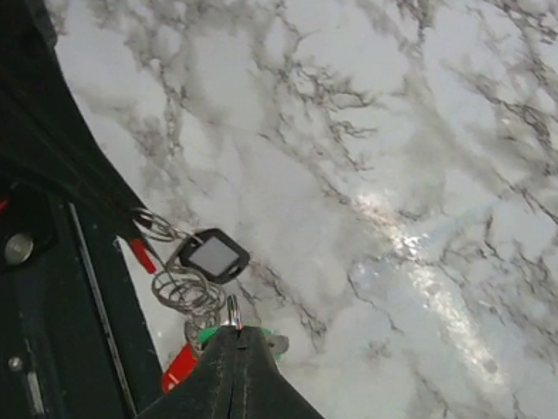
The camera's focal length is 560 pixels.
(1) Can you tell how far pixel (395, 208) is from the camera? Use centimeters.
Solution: Roughly 38.7cm.
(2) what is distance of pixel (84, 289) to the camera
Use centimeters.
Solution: Roughly 44.2cm.
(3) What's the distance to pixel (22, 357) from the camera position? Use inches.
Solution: Roughly 16.8in.
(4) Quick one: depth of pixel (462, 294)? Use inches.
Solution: Roughly 13.6in.
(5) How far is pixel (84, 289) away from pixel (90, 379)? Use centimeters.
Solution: Roughly 7.6cm.
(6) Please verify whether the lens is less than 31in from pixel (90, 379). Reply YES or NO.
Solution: YES.
